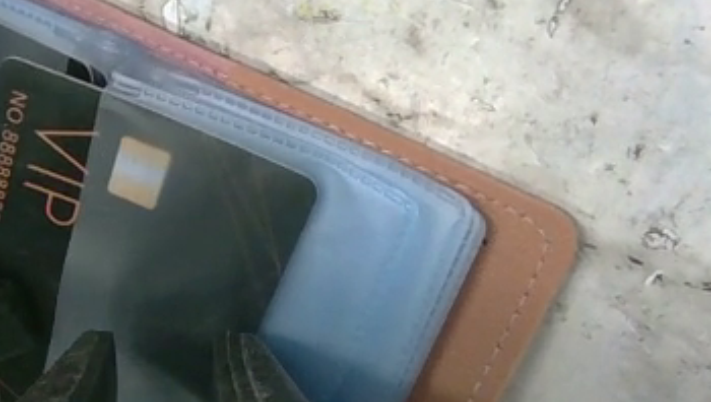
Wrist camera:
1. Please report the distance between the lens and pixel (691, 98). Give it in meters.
I'd estimate 0.118 meters.
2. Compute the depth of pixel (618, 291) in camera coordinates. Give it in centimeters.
It's about 12.6 centimeters away.
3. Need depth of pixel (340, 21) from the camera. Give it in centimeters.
It's roughly 13.4 centimeters from the lens.
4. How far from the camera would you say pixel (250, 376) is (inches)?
The camera is 4.6 inches from pixel (250, 376).
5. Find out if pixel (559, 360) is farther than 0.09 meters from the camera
Yes
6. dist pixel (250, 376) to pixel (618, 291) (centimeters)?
Roughly 5.1 centimeters in a straight line.
